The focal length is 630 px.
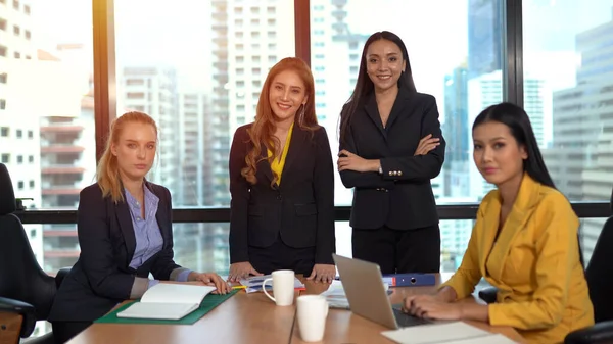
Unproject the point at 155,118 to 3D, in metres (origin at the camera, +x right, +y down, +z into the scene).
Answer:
(-0.98, -0.35, 4.08)

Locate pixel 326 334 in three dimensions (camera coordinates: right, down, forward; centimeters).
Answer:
(5, 44, 169)

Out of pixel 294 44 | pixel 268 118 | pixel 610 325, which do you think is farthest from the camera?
pixel 294 44

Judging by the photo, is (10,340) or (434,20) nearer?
(10,340)

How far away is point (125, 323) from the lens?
1822 mm

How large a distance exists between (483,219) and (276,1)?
2441mm

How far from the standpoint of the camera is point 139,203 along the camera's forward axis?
8.54 ft

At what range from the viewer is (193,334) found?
1.70m

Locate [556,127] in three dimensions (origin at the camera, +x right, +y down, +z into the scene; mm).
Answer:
(1616, -291, 4059)

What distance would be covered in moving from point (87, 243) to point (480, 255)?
145 cm

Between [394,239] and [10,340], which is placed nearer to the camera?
[10,340]

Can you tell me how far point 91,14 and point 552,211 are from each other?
10.6 feet

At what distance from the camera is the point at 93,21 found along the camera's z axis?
13.2 feet

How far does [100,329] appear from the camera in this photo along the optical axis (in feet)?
5.77

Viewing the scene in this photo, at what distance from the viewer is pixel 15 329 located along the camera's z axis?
2.35m

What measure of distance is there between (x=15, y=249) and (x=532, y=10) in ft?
10.9

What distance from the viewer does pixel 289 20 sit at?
13.3ft

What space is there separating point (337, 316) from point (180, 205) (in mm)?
2390

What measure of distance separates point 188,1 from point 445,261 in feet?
7.87

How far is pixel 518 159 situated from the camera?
2029 mm

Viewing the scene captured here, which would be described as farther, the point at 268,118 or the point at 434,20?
the point at 434,20

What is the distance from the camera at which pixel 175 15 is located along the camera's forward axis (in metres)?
4.07

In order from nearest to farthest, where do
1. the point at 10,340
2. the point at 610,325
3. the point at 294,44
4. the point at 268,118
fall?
1. the point at 610,325
2. the point at 10,340
3. the point at 268,118
4. the point at 294,44
